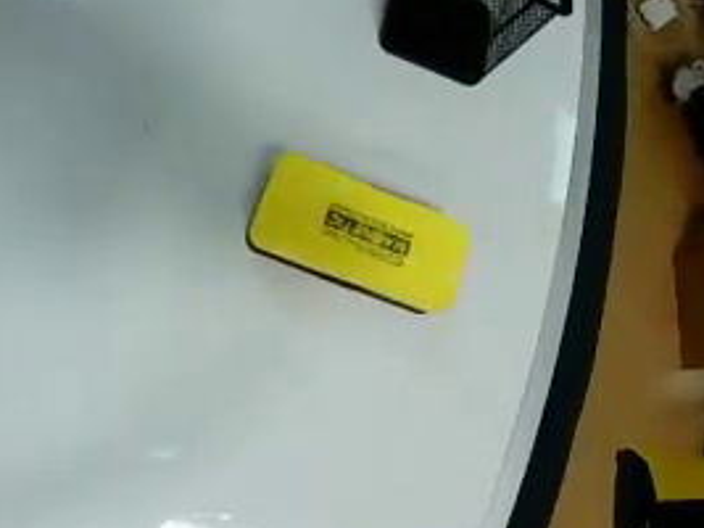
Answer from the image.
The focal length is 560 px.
Depth reading at the point at <328, 109>? Tell me briefly. -> Approximately 307 millimetres.
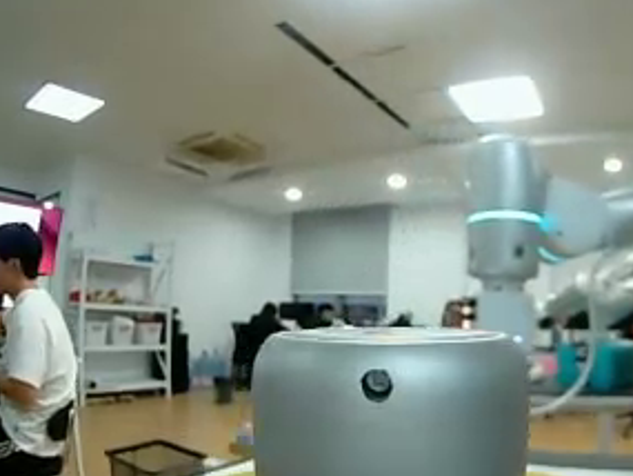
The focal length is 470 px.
Depth reading at the point at <181, 165>? Tell me briefly. -> Approximately 5235 millimetres.
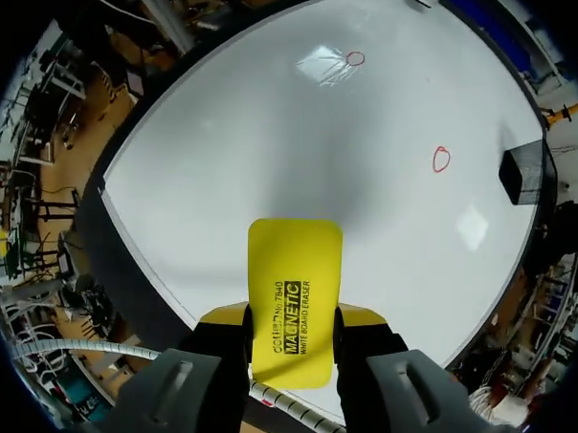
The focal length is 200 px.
Depth reading at the yellow eraser at <295, 291>? Tell me briefly. -> Approximately 92 millimetres.
